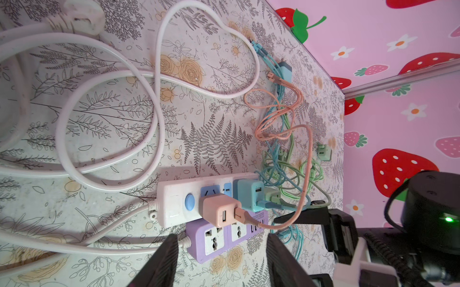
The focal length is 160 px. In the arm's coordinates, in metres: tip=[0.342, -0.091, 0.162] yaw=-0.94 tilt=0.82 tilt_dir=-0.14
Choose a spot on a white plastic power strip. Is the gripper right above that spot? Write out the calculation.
White plastic power strip: at (171, 214)
Where the gripper would land: (156, 202)
Gap right in the picture ≈ 0.015 m
Gap up in the picture ≈ -0.013 m
Picture right, in the arm's axes = (cos(yaw), sin(yaw)) = (cos(-0.94), sin(-0.94)) = (0.590, -0.808)
Picture up, in the arm's axes = (-sin(yaw), cos(yaw)) = (0.808, 0.590)
Move = gap right × picture right + gap up × picture up = 0.015 × (0.590, -0.808) + (-0.013) × (0.808, 0.590) = (-0.002, -0.020) m
New position = tip + move = (0.342, -0.091) + (-0.002, -0.020) = (0.340, -0.111) m
Distance to move = √((-0.002)² + (-0.020)²) = 0.02010 m
Lined up (within 0.02 m)? 0.02010 ≥ 0.02, so no
